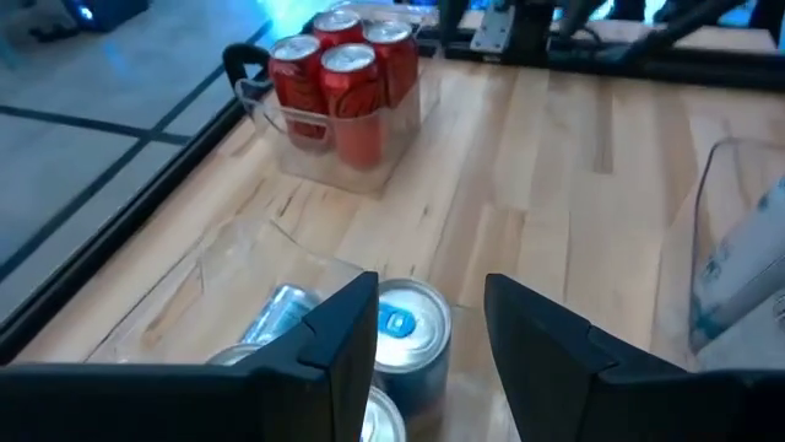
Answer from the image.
A time-of-flight sensor at the camera times light round trips. Which gives the shorter round trip: the grey can seen at (383, 421) or the silver-blue soda can seen at (292, 301)?

The grey can.

Does the grey can seen at (383, 421) fail to be nearer the camera than the silver-blue soda can seen at (292, 301)?

No.

After turning the picture upside down, would the silver-blue soda can seen at (292, 301) end up nearer the top edge than the grey can seen at (383, 421)?

No.

